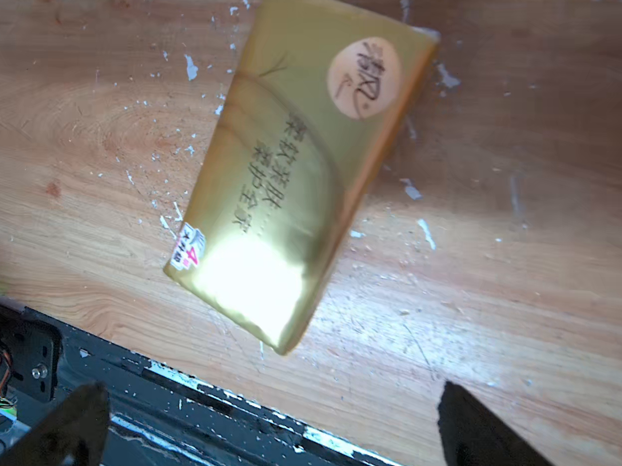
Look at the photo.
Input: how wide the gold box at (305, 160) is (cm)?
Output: 8 cm.
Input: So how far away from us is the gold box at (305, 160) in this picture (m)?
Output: 0.16 m.
